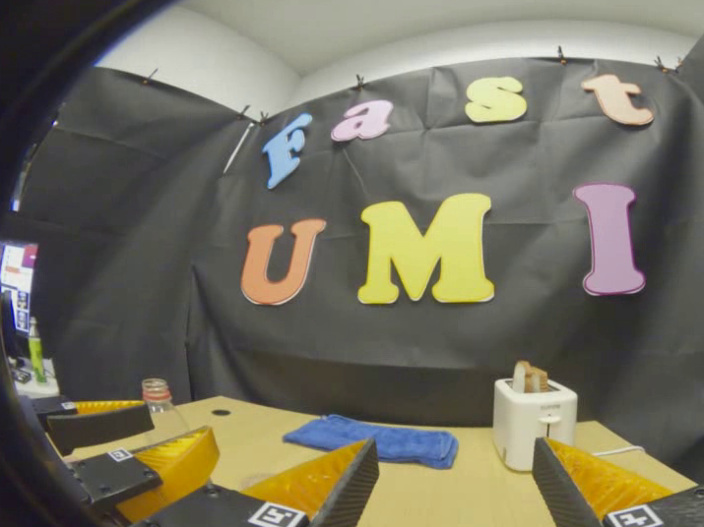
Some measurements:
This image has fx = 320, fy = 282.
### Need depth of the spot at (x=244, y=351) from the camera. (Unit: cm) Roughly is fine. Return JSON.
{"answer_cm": 95}

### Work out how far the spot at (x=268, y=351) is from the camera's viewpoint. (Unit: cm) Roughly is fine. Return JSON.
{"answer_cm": 90}

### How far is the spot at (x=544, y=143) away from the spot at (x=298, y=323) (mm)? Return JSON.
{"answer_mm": 904}

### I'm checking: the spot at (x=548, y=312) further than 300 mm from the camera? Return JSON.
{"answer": true}

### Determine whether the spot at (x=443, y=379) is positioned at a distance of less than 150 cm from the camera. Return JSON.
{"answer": true}

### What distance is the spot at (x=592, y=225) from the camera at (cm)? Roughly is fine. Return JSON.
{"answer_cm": 54}

